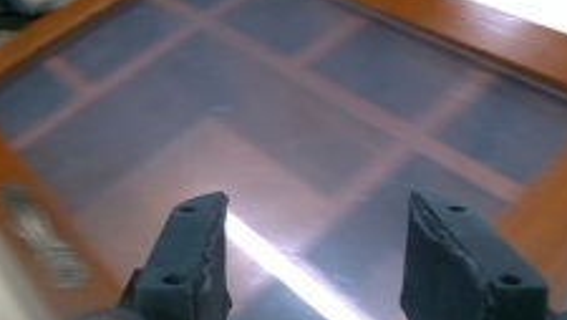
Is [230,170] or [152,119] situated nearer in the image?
[230,170]

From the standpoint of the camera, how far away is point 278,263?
0.639 ft

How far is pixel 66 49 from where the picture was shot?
0.29 m

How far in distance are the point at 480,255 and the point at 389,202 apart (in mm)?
125

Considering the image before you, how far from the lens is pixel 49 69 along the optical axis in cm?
28.2

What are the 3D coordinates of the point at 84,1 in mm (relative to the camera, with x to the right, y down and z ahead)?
(-113, -90, 314)

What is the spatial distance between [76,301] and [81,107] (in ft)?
0.36

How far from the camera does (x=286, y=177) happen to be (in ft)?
0.72

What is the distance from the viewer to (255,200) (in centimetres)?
21.5

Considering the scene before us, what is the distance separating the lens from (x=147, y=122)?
250 millimetres

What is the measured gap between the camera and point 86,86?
10.62 inches

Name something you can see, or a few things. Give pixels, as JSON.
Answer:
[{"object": "glass lid", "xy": [278, 102]}]

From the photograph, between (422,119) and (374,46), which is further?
(374,46)

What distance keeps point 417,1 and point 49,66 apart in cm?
18.6

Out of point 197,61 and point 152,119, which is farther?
point 197,61

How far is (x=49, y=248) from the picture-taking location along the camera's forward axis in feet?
0.65

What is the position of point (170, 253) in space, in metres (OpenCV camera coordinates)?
(-0.017, 0.014, 0.082)
